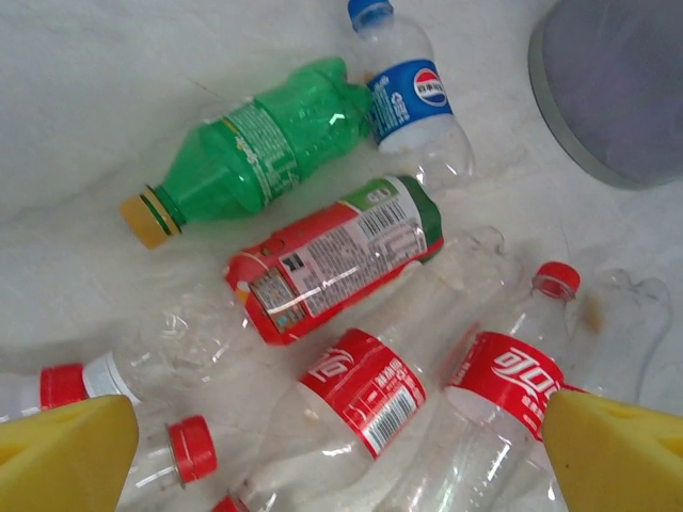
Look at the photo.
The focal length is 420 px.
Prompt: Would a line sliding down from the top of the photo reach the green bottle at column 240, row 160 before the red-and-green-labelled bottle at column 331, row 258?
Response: yes

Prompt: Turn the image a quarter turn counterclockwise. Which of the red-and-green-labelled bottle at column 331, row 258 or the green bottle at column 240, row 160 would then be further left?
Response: the green bottle

